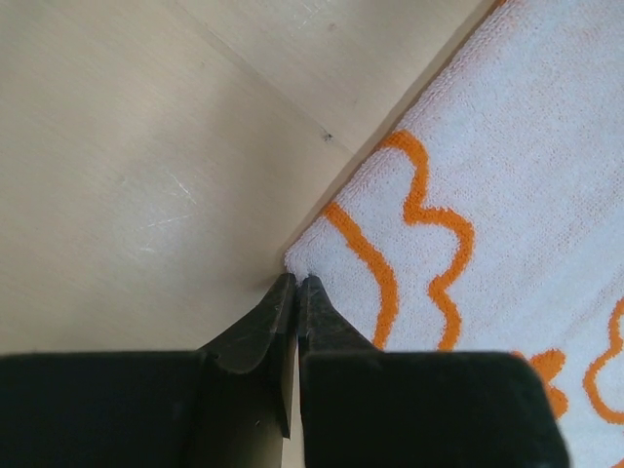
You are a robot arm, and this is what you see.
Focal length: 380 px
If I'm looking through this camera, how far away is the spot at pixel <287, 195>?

0.137 metres

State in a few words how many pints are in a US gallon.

Eight pints.

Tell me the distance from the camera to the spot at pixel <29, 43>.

0.112 metres

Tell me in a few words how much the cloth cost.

Can't tell from the photo.

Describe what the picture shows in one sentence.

A dark two-fingered gripper is at the edge of a white cloth with orange curving lines, which lies on a light tan surface.

